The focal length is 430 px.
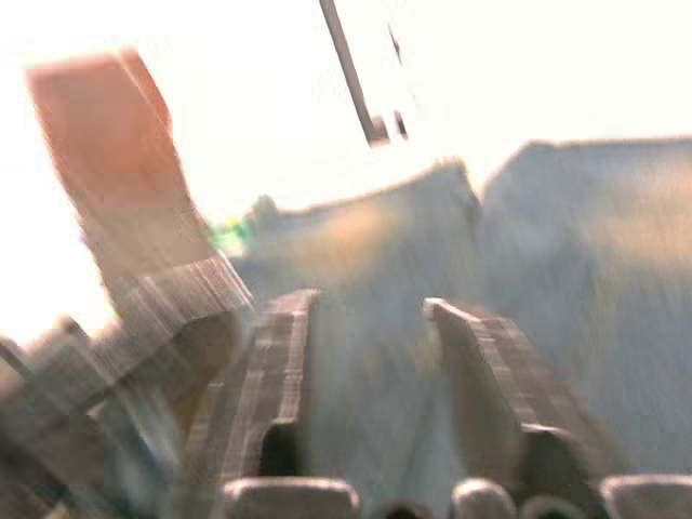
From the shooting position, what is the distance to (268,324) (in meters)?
0.08

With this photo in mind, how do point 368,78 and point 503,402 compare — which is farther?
point 368,78

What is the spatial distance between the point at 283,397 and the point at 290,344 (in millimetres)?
11

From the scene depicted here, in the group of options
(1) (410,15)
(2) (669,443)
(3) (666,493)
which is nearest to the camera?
(3) (666,493)

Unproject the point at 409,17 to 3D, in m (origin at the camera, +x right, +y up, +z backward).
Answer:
(0.100, 0.405, -0.694)

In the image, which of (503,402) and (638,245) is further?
(638,245)

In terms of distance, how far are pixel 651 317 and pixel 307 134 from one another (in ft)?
2.32

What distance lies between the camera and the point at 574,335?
0.22 m

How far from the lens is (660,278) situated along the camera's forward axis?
0.24 meters

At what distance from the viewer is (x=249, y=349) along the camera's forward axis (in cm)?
7.4

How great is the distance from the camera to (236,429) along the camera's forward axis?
2.37 inches

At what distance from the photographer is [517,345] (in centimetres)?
7.5

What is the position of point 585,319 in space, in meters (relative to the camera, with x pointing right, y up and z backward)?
(0.129, -0.032, -0.231)

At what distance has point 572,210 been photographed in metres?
0.32

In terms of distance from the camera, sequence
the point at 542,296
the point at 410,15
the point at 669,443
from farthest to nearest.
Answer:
the point at 410,15
the point at 542,296
the point at 669,443

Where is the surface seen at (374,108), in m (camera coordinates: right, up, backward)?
(0.047, 0.280, -0.774)

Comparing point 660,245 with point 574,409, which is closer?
point 574,409

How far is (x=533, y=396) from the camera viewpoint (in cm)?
6.6

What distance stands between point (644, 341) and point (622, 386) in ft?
0.10

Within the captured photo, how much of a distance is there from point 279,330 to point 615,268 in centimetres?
24.8

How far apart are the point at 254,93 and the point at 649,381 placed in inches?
30.76

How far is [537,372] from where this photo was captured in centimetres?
7.0

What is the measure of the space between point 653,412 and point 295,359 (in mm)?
183
